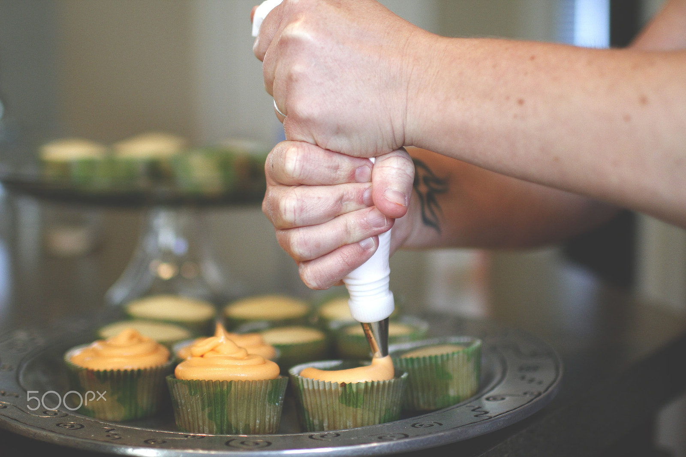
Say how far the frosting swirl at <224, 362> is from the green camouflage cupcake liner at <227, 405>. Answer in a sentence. A string stretched from the frosting swirl at <224, 362> to the green camouflage cupcake liner at <227, 405> would measure 2.8cm.
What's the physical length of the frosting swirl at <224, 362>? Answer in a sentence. The longest side of the frosting swirl at <224, 362> is approximately 5.9cm.
